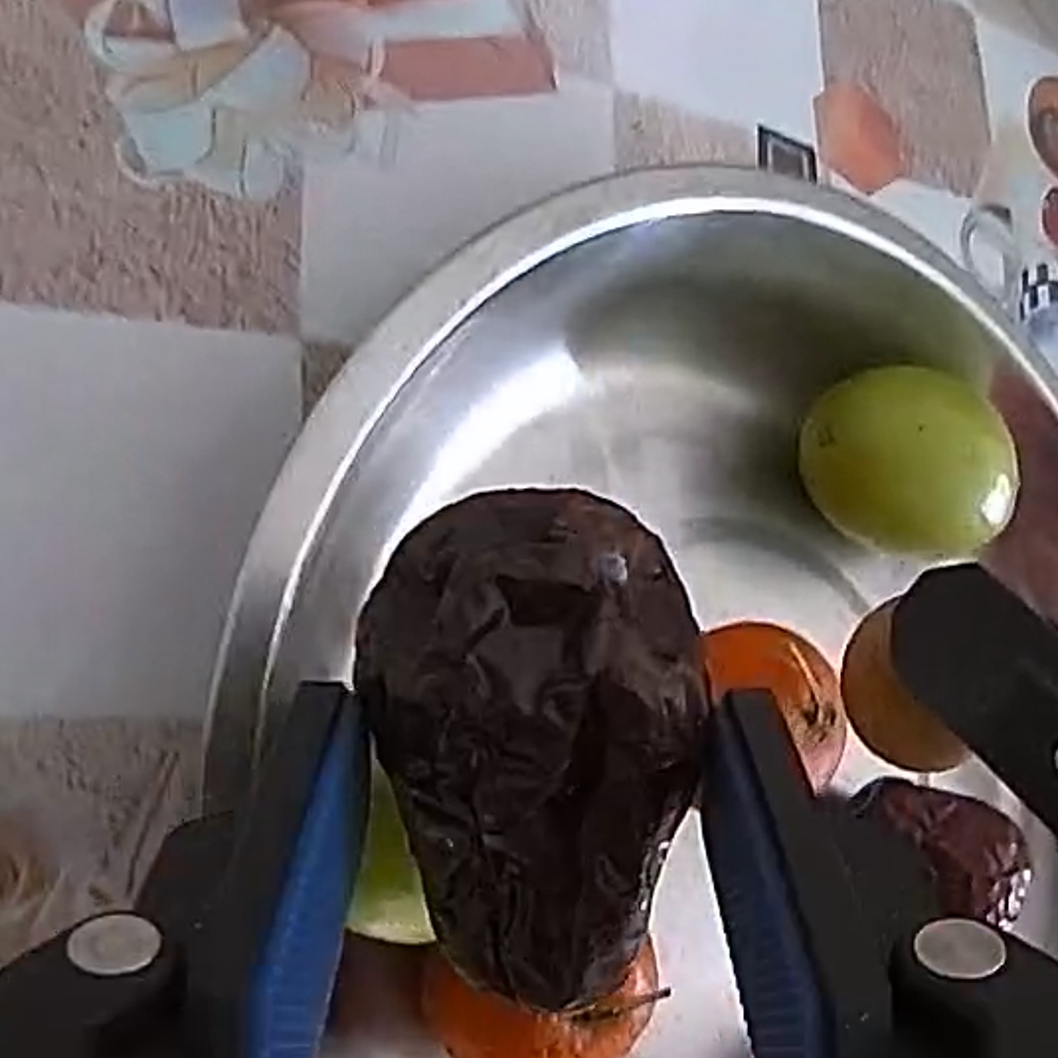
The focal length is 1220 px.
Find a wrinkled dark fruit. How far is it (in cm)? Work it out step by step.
Location: (527, 641)
Edge pixels: (399, 794), (707, 693)
Size in the image = √((707 - 399)² + (794 - 693)²) = 324 px
Real size ≈ 3.0 cm
Depth = focal length × real size / size in the image = 1220 × 3.0 / 324 = 11.3 cm
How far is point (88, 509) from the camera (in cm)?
17.2
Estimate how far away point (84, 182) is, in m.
0.183
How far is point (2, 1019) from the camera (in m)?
0.065
